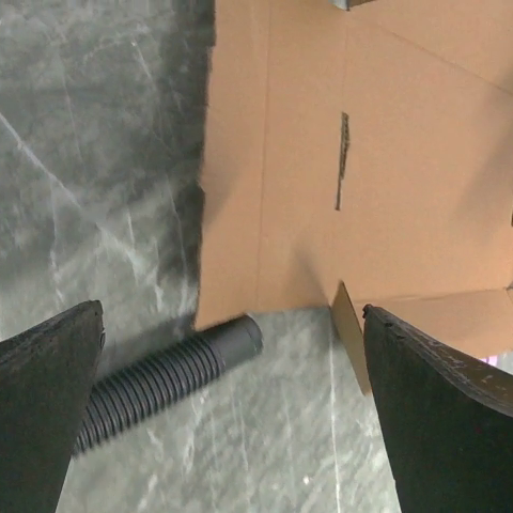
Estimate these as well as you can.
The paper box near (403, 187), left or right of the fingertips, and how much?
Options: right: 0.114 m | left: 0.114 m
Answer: right: 0.114 m
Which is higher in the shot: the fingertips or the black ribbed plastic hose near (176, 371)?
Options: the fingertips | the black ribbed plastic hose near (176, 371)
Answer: the fingertips
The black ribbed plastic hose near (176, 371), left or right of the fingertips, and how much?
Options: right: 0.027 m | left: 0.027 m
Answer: left: 0.027 m
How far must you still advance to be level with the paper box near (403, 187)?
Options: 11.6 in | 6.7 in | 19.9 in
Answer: 6.7 in
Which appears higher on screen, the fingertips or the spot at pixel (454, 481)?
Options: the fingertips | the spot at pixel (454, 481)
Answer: the fingertips
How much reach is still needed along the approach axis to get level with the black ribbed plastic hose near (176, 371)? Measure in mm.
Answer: 11 mm.
